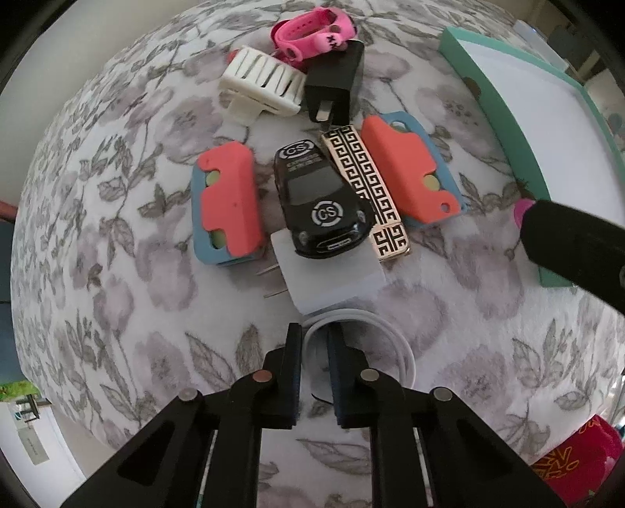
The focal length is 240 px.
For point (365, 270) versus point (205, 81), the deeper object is point (205, 81).
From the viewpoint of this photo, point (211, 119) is 14.5 centimetres away.
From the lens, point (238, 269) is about 13.3 centimetres away.
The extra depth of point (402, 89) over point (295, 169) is 3.7 centimetres.
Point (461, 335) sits 11.5 centimetres from the camera.
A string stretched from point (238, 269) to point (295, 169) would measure 6.8 centimetres.
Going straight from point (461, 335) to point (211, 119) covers 22.4 centimetres.
